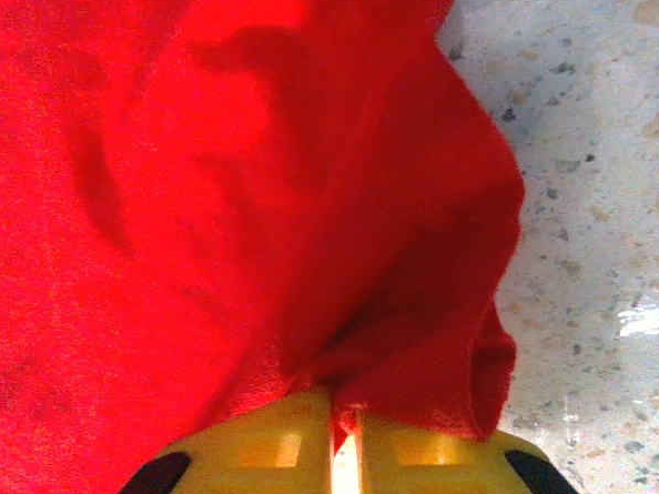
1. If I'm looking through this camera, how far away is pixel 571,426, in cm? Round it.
9 cm.
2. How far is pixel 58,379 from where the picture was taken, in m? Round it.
0.13 m.
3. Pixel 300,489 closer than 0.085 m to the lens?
Yes.
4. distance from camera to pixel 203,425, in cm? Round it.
12 cm.
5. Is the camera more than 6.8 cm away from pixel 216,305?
Yes.
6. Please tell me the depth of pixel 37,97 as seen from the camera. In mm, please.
102 mm.
